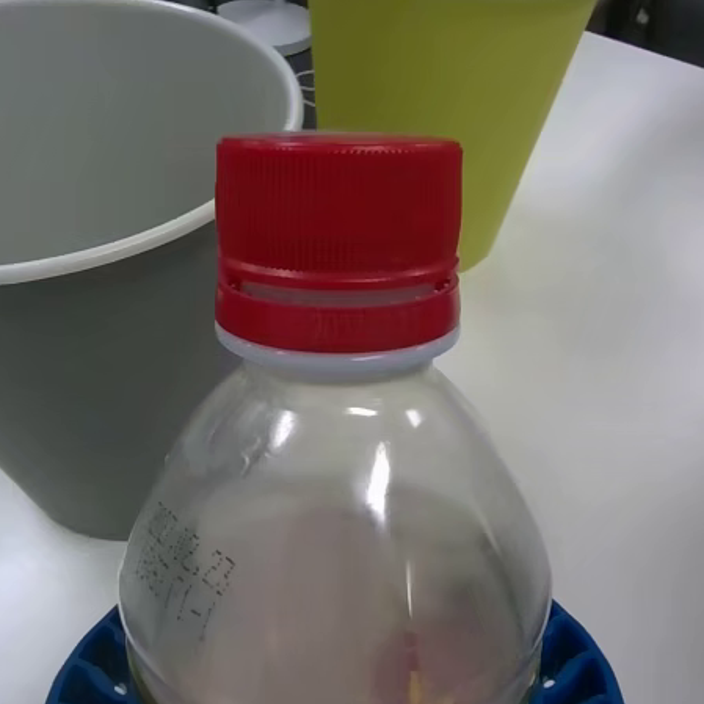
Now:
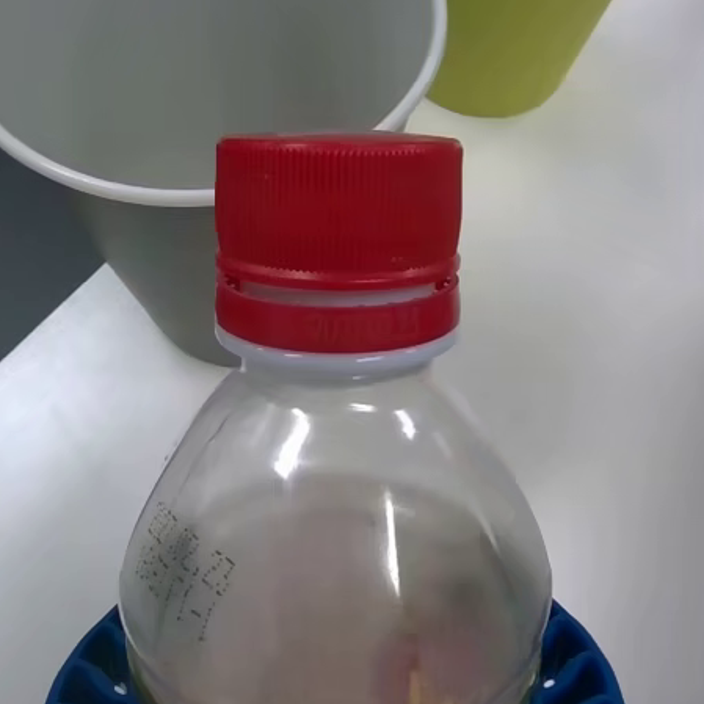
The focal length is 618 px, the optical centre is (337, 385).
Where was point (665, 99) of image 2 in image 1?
[599, 263]
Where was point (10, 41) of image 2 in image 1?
out of view
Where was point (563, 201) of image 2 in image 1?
[501, 356]
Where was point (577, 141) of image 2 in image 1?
[512, 300]
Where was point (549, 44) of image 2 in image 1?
[468, 205]
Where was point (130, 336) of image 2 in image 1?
out of view
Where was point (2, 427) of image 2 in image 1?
out of view
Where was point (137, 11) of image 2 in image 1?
[17, 151]
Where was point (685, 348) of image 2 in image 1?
[655, 512]
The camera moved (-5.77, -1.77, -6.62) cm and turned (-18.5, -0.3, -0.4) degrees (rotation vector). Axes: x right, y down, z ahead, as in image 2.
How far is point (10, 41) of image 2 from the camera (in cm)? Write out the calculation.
In image 1: out of view, so can't triangulate
Depth ≈ 28.1 cm
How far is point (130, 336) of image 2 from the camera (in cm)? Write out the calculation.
In image 1: out of view, so can't triangulate
Depth ≈ 44.2 cm
